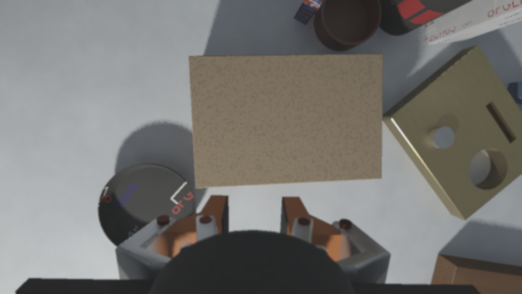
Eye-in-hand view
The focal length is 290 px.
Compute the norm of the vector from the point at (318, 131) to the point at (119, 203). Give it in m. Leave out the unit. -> 0.221
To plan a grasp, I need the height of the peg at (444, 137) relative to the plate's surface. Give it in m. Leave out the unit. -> 0.008
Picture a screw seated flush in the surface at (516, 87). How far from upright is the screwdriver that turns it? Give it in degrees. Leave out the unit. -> 90
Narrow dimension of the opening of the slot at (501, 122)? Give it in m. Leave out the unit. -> 0.010
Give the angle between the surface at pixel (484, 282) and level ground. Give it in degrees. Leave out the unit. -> 0
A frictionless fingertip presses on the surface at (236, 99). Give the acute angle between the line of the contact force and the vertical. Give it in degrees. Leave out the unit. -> 0
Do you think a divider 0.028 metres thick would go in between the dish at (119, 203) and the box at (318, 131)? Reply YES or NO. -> NO
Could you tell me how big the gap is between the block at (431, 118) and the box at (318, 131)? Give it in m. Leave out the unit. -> 0.033
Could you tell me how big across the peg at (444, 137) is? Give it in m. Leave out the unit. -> 0.024
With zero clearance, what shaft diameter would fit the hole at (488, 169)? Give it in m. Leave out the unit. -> 0.047
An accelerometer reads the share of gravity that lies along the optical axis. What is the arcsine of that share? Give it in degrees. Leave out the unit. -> 83
